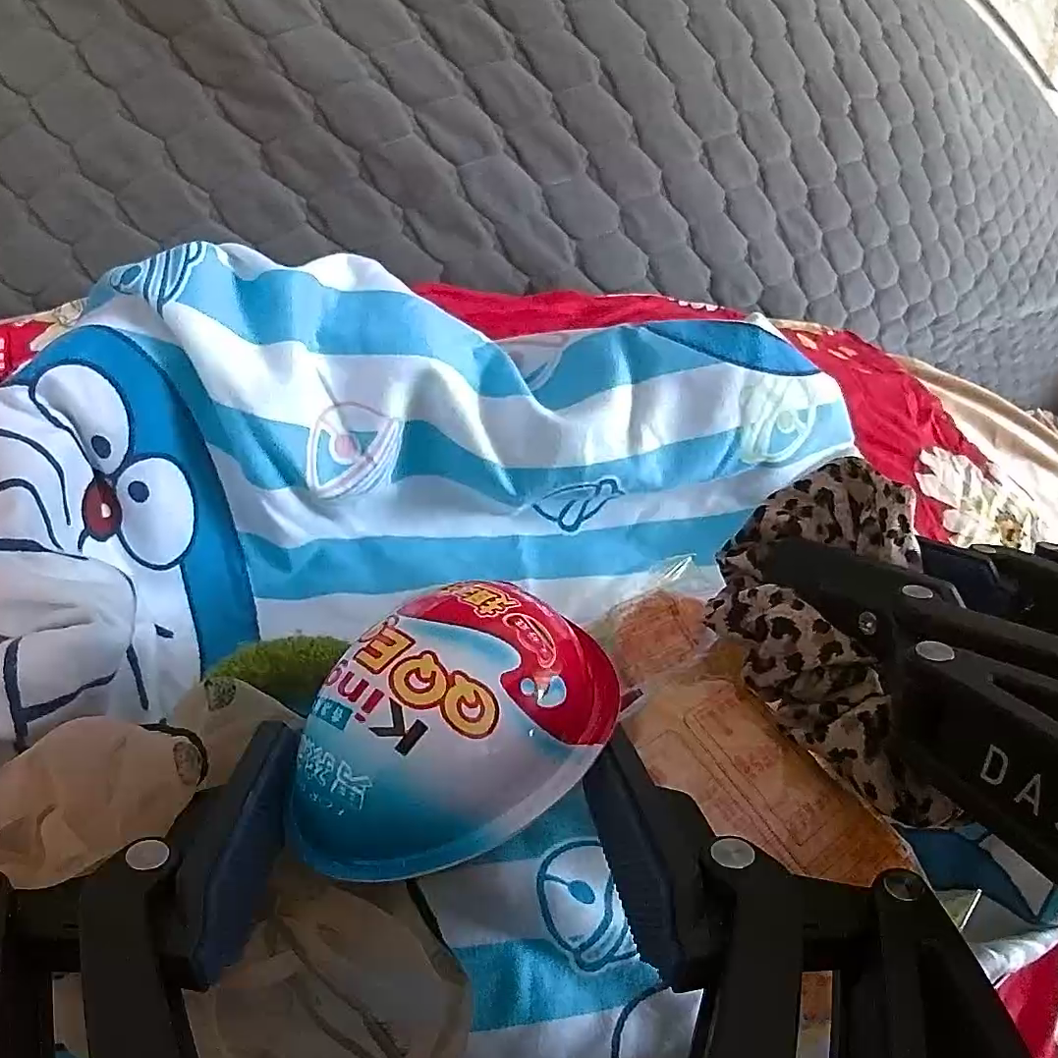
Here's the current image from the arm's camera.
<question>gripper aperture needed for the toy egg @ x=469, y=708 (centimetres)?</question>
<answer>About 4.2 cm.</answer>
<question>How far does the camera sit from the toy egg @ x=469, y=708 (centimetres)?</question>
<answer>About 9.2 cm.</answer>
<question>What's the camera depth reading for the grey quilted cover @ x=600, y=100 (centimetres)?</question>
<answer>About 32.7 cm.</answer>
